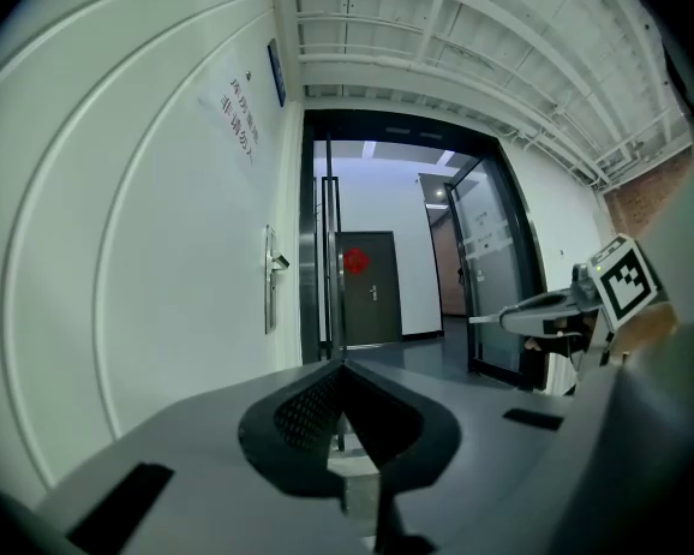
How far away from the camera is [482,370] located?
1.60 meters

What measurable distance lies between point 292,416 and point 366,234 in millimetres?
3764

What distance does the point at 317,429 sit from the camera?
80mm

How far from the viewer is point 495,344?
1.50 m

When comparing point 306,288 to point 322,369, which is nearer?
point 322,369

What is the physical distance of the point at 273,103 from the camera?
48.7cm

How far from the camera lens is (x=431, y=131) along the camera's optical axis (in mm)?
1287

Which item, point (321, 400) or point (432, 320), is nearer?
point (321, 400)

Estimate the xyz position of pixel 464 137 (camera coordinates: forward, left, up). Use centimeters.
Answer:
(130.3, -114.9, 133.0)

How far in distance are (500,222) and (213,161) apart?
2030mm

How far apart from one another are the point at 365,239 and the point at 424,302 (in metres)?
1.78

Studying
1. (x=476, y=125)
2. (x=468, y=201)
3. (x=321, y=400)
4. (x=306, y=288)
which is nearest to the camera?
(x=321, y=400)

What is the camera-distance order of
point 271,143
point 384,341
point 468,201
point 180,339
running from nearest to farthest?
point 180,339
point 271,143
point 468,201
point 384,341

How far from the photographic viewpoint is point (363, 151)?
3.76m

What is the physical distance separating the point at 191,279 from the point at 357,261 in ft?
11.28

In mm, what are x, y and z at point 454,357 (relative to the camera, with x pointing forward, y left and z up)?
(2251, -1503, -1128)

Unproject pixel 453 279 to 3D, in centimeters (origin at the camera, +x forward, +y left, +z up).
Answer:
(369.1, -233.2, -5.7)

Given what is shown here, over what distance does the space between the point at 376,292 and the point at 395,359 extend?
134.9 centimetres

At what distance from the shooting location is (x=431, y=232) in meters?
3.83

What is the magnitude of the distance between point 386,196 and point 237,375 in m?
4.19

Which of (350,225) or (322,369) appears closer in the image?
(322,369)

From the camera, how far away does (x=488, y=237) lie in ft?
5.05

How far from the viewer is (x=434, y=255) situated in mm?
3757
